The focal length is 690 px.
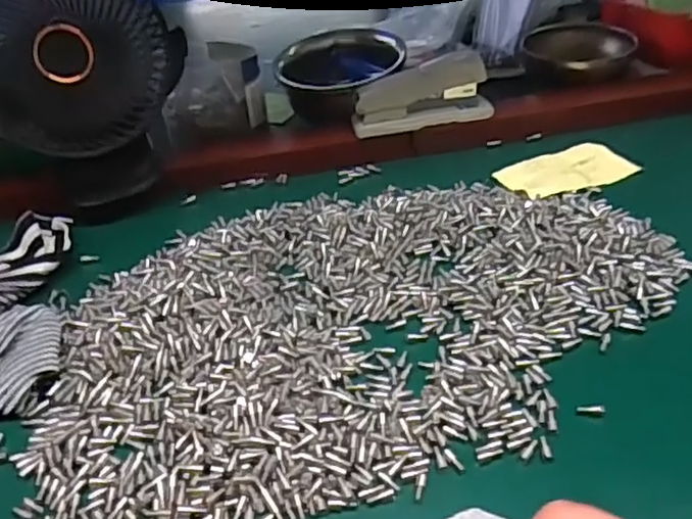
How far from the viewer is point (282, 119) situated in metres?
0.72

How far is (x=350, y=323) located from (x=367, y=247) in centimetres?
7.6

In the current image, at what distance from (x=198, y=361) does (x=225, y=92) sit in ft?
1.03

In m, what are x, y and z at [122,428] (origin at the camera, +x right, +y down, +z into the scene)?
(-0.125, 0.095, 0.387)

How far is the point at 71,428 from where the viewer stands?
1.282 ft

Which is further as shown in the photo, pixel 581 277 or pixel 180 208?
pixel 180 208

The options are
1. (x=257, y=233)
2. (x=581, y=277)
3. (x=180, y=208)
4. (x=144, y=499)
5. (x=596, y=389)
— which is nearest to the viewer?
(x=144, y=499)

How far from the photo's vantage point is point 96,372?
41.5cm

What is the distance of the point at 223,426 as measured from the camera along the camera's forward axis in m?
0.37

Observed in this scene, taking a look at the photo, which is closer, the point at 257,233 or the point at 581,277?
the point at 581,277

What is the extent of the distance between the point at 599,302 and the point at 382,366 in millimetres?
146

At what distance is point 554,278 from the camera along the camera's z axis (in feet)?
1.49

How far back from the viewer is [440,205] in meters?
0.53

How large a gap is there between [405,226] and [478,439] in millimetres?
198

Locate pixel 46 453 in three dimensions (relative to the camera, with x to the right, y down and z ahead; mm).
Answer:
(-164, 106, 378)

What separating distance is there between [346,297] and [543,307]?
12.8cm

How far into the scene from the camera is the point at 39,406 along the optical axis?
1.331 feet

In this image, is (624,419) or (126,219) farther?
(126,219)

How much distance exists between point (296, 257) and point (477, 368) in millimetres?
172

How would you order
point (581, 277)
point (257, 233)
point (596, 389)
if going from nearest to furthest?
point (596, 389), point (581, 277), point (257, 233)

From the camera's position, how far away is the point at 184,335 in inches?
17.25

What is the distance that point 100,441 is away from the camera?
14.95 inches

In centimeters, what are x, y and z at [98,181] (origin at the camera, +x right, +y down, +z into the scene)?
(-19.5, -6.2, 54.4)
